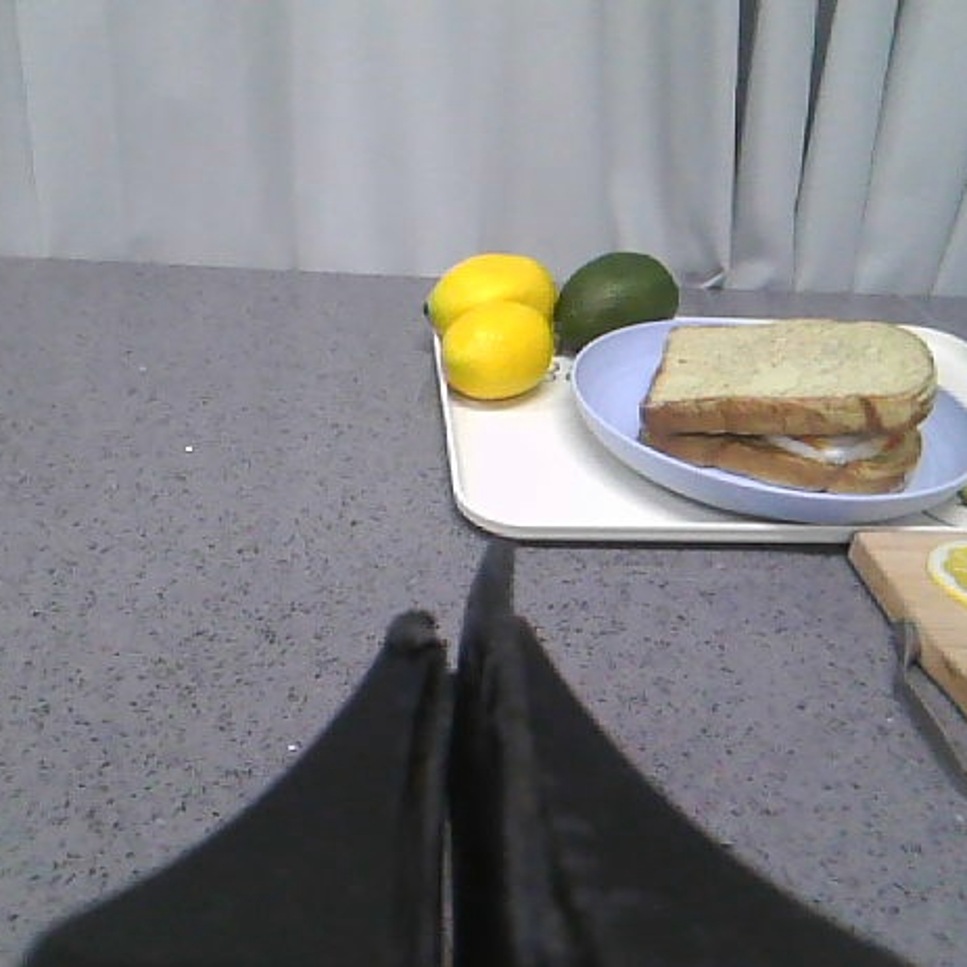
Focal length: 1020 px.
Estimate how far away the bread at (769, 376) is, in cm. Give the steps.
Real size: about 13.9 cm
Endpoints: (654, 378), (934, 375)
Size in pixels = sqrt((934 - 654)^2 + (378 - 375)^2) = 280 px
Distance = focal length * real size / size in pixels = 1020 * 13.9 / 280 = 50.6 cm
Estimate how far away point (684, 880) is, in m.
0.068
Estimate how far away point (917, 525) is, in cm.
53.2
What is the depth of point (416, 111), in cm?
73.9
